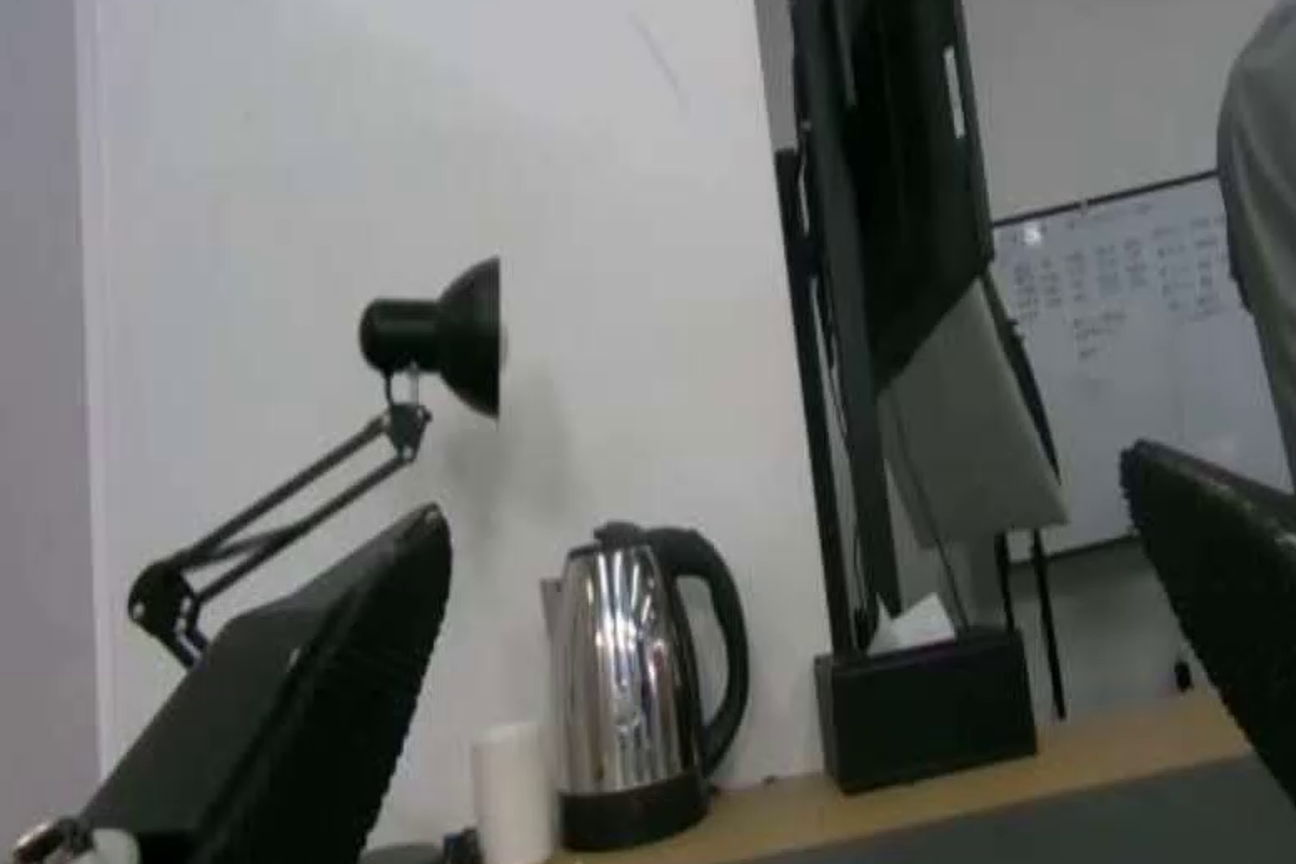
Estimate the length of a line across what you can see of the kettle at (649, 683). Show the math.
Real span: about 19.8 cm
Endpoints: (555, 691), (748, 676)
Span in pixels = sqrt((748 - 555)^2 + (691 - 676)^2) = 194 px
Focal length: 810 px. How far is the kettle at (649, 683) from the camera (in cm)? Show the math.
Depth = focal length * real span / span in pixels = 810 * 19.8 / 194 = 82.7 cm
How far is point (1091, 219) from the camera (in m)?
2.783
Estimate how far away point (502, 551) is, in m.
0.922
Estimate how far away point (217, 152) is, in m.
0.973
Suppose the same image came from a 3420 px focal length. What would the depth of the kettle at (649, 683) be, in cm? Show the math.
Depth = focal length * real span / span in pixels = 3420 * 19.8 / 194 = 349.1 cm
